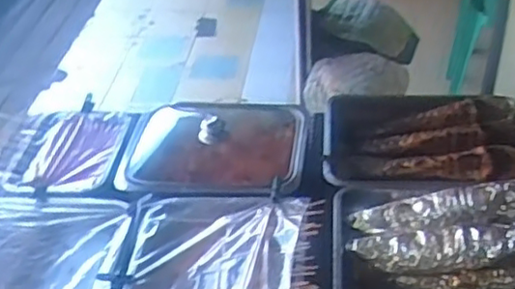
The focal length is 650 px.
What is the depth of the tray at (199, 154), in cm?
126.7
